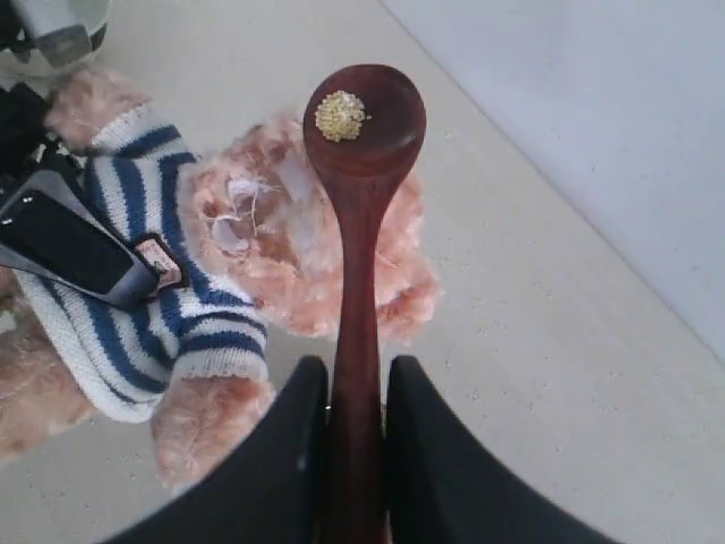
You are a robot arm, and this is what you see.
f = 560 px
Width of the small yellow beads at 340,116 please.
0.5 in
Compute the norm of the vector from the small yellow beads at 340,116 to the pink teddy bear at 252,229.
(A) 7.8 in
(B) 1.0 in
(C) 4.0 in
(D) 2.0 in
(C) 4.0 in
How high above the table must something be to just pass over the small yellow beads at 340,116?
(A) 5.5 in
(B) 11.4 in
(B) 11.4 in
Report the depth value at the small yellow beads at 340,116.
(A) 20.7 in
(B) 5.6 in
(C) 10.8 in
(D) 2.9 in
(B) 5.6 in
